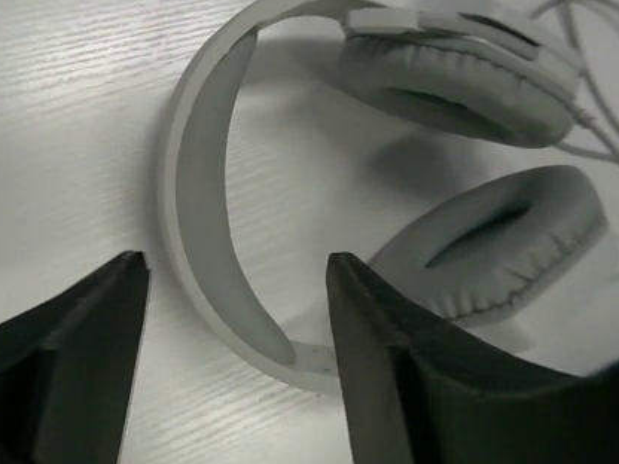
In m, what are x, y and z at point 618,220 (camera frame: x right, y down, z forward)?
(0.200, -0.008, 0.396)

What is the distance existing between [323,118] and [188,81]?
97mm

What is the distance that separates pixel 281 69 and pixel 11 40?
0.130 metres

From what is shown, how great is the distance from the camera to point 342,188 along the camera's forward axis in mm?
311

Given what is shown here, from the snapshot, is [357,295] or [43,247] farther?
[43,247]

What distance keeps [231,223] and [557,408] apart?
0.246m

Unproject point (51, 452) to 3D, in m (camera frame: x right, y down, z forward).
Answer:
(-0.038, 0.032, 0.084)

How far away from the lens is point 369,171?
317 mm

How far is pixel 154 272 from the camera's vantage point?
10.58 inches

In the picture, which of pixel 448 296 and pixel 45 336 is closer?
pixel 45 336

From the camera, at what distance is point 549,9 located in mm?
373

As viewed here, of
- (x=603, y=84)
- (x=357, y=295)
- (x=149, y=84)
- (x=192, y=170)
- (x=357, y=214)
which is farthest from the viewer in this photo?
(x=603, y=84)

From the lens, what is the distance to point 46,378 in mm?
81

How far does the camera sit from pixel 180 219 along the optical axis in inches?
9.20

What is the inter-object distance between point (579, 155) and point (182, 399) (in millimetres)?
285

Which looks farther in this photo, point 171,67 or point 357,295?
point 171,67

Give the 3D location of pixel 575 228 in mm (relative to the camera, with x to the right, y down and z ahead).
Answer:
(108, -2, 249)

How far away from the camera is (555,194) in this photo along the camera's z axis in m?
0.258

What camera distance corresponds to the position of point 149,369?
0.880 feet

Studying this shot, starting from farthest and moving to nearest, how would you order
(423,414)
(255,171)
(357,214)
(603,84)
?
(603,84)
(357,214)
(255,171)
(423,414)

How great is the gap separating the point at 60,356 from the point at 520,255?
0.655 feet

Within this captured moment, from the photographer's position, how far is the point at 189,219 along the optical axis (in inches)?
9.44

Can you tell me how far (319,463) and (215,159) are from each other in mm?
165
